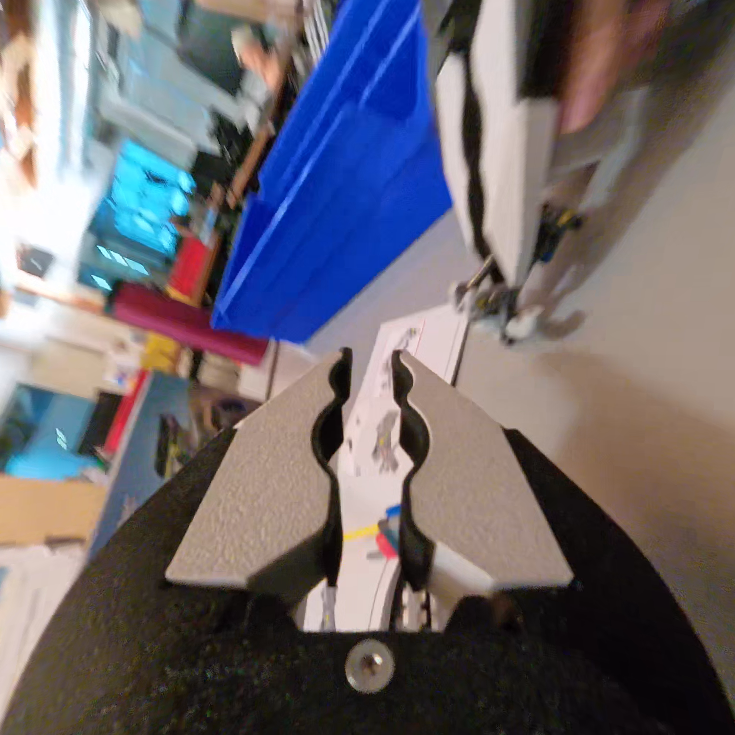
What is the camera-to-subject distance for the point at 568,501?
7.5cm

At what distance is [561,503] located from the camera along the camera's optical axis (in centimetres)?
7.5

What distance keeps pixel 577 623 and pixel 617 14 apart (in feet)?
0.587

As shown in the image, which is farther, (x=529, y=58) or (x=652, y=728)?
(x=529, y=58)

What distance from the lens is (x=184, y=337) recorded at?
56.6 centimetres

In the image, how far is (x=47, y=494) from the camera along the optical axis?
0.357 m

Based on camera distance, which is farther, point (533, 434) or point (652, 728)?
point (533, 434)

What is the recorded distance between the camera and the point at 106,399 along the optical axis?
2472 millimetres

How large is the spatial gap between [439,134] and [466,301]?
0.090 m

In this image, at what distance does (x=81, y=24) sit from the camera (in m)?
4.979

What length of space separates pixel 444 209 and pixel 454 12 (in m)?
0.137

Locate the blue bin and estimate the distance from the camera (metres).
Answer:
(341, 144), 0.257 metres

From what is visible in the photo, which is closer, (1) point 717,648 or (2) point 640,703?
(2) point 640,703

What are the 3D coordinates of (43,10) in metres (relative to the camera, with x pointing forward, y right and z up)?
(4.549, -3.424, 3.752)

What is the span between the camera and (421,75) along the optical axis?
30.2 centimetres

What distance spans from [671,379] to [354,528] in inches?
7.32

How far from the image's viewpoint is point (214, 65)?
15.526 feet

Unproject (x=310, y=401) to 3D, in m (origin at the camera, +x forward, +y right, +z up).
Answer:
(0.105, -0.015, -0.010)
